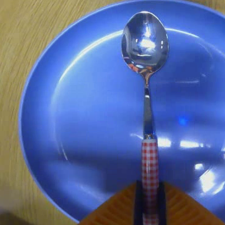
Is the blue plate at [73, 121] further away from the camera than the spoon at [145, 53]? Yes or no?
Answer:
Yes.
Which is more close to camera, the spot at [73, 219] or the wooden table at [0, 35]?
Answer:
spot at [73, 219]
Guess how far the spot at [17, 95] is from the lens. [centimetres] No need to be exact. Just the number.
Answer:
20
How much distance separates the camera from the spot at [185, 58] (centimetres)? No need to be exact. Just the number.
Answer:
15
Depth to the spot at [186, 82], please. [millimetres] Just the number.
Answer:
148
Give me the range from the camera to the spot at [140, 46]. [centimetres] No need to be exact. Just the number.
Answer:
14
